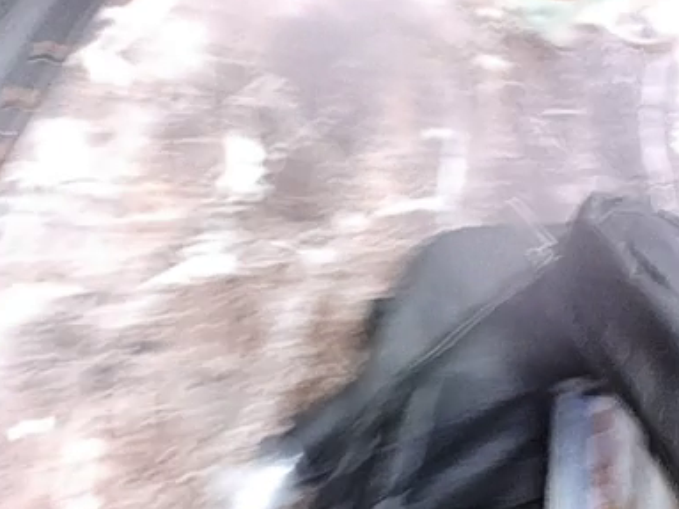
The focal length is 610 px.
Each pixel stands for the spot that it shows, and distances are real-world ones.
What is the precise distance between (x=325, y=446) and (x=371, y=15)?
22.7 cm

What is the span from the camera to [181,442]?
212mm

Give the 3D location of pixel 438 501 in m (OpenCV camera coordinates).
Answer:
(0.040, 0.099, 0.229)

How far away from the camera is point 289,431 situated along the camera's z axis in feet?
0.772

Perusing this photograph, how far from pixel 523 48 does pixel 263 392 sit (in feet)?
0.965

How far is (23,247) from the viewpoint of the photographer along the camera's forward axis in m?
0.200

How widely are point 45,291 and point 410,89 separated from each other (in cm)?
21.2

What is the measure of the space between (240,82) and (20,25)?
10.1 cm

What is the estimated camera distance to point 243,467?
222 mm

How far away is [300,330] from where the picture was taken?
0.250m

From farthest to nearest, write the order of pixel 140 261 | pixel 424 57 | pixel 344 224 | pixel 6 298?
pixel 424 57 > pixel 344 224 > pixel 140 261 > pixel 6 298

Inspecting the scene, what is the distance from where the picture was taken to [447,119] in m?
0.328

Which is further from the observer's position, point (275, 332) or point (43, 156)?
point (275, 332)

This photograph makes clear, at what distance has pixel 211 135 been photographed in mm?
252

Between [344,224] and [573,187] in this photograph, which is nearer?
[344,224]

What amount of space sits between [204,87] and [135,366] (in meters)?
0.122

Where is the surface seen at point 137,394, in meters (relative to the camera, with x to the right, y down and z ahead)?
(-0.074, 0.050, 0.209)

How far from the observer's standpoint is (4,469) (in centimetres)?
17.7

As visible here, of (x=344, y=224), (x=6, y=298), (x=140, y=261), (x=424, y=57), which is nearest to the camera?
(x=6, y=298)

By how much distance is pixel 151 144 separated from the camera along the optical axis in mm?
236

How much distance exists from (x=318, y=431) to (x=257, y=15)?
0.639 ft

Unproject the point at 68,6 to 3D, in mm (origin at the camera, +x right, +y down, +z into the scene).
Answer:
(-117, -108, 230)

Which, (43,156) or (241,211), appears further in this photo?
(241,211)
